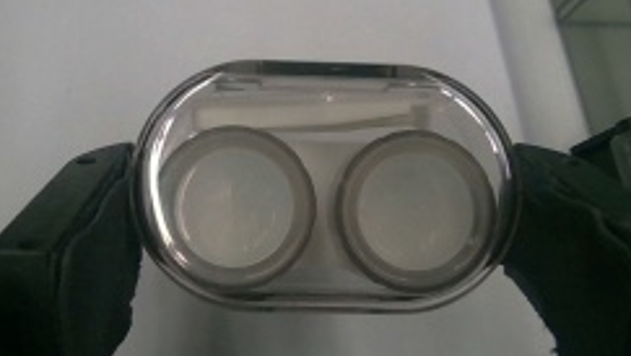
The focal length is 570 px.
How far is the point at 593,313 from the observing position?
78 millimetres

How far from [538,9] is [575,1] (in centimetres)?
1.4

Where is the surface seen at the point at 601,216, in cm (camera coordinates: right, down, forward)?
(3.7, 0.5, 7.6)

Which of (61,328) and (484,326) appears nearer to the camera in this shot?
(61,328)

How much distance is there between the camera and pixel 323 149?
8.6cm

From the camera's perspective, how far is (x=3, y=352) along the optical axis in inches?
2.55

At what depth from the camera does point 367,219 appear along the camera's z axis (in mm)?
84

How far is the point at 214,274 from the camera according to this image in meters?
0.079

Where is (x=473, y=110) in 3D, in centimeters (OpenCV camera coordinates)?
(2.4, -1.0, 8.8)

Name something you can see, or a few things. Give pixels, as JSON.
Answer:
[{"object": "clear oval case", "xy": [323, 188]}]

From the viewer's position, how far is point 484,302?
0.152 meters

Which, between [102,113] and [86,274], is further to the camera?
[102,113]

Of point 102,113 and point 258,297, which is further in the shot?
point 102,113

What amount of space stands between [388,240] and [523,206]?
23 mm

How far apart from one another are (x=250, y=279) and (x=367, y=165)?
0.078 feet

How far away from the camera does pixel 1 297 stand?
63mm

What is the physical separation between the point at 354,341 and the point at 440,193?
0.222 ft

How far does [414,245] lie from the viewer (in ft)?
0.279
